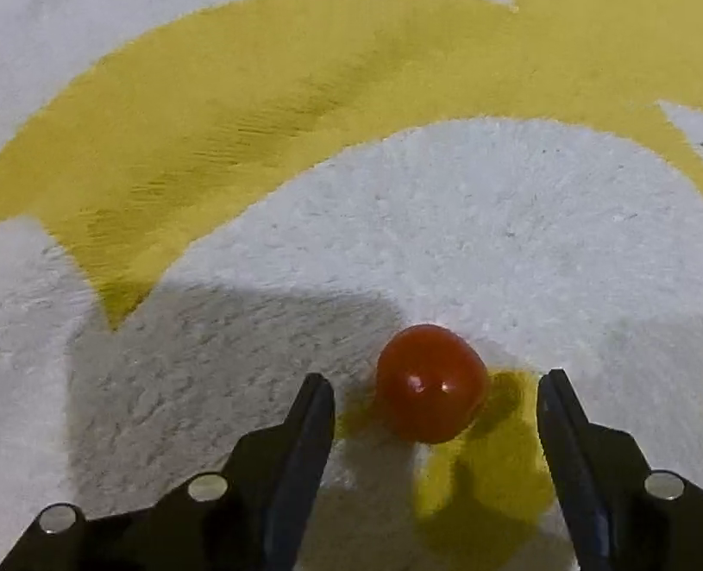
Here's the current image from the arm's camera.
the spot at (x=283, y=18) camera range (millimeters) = 166
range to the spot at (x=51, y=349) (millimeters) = 134
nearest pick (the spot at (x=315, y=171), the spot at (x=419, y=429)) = spot at (x=419, y=429)
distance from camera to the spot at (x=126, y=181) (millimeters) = 146
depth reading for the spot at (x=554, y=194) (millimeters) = 153
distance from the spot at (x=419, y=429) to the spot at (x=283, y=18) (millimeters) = 139
